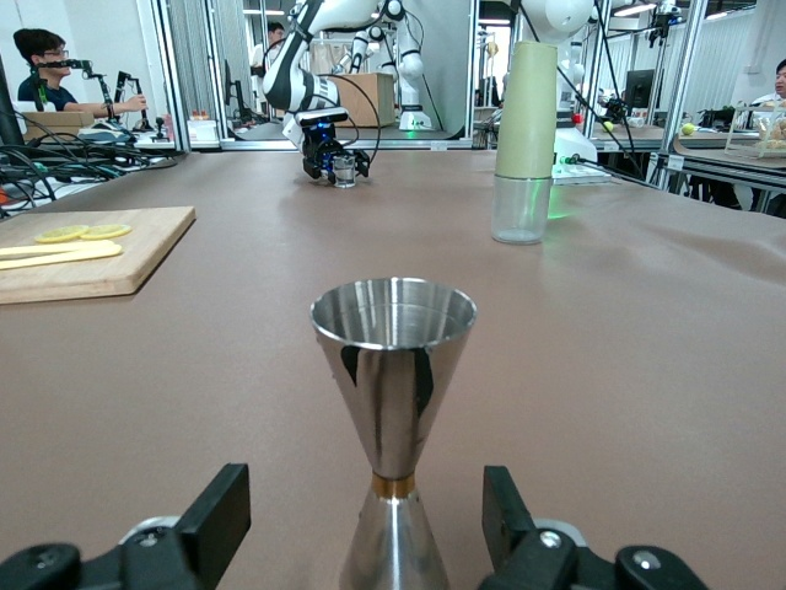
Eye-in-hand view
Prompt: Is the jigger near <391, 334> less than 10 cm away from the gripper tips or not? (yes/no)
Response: Yes

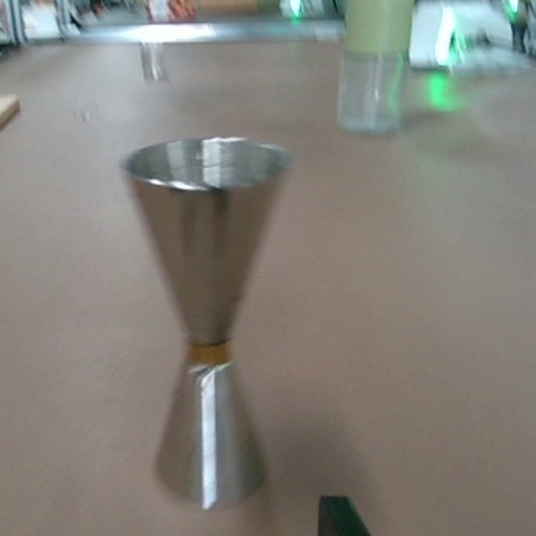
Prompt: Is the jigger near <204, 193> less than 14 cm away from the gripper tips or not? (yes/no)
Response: Yes

